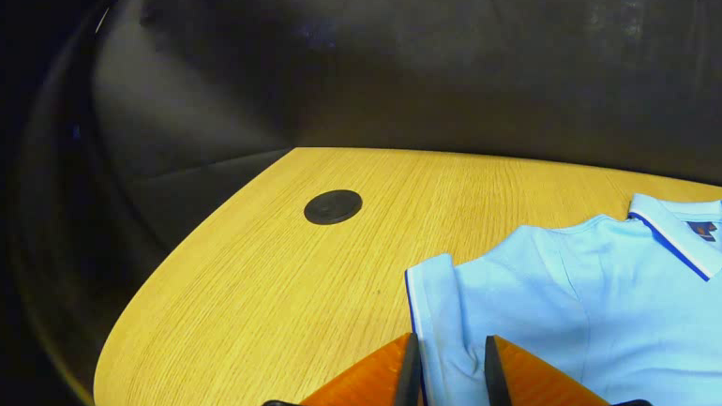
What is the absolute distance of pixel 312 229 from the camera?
0.860ft

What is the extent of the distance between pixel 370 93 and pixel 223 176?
27.8 cm

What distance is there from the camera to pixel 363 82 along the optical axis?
312mm

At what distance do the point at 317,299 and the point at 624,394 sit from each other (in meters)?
0.196

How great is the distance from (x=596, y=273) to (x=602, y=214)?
0.081 m

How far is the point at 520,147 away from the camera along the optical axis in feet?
0.957

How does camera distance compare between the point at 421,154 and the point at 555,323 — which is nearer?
the point at 555,323

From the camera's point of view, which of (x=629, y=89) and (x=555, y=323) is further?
(x=629, y=89)

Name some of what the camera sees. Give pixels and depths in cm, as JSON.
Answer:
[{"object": "grained wooden table", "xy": [248, 295], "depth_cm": 20.6}, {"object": "light-blue knit polo shirt", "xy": [633, 315], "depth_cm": 11.3}]

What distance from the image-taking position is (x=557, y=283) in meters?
0.153

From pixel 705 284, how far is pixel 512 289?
16.6 cm

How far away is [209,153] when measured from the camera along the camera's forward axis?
42.4 cm

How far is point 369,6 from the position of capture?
0.251 m

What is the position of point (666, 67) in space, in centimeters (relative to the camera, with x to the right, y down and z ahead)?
(28.7, -17.4, 15.3)

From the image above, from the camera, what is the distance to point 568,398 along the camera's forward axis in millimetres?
58

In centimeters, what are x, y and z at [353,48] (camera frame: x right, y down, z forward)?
(-2.1, -18.8, 28.9)

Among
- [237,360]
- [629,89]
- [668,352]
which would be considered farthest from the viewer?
[629,89]

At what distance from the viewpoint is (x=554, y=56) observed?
21.3 centimetres
